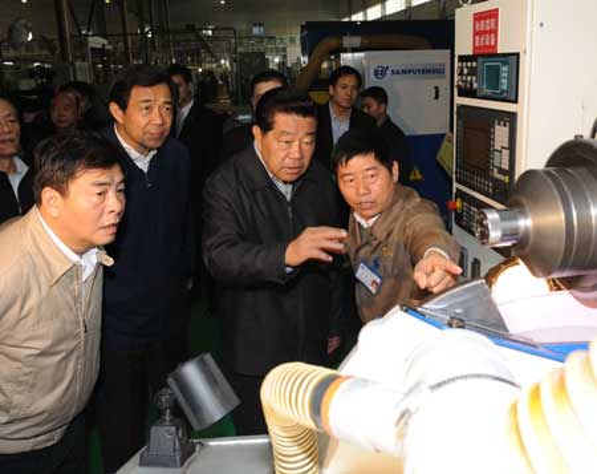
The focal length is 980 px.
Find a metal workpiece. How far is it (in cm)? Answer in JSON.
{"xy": [500, 226], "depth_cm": 186.5}
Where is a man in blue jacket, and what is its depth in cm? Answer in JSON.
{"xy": [142, 260], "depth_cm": 281.7}
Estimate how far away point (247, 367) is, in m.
2.708
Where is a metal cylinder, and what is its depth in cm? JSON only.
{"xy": [202, 391], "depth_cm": 197.4}
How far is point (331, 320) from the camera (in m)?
2.925
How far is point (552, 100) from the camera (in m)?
2.390
